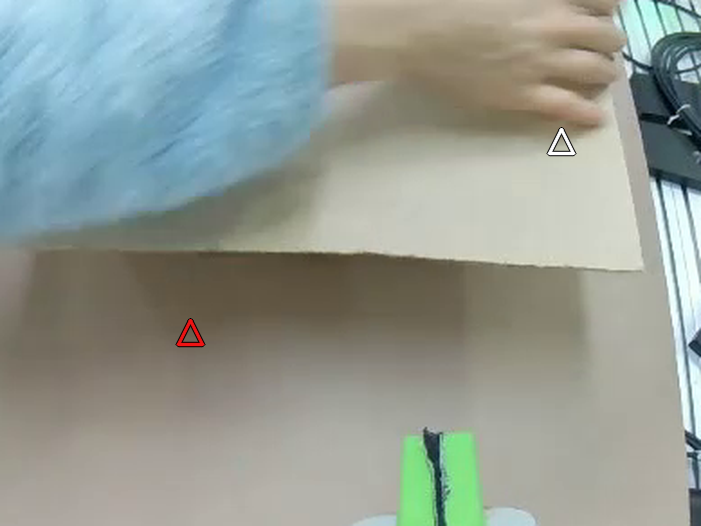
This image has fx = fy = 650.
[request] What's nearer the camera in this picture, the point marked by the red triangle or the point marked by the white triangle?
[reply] the point marked by the white triangle
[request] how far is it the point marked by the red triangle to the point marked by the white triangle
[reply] 9.3 inches
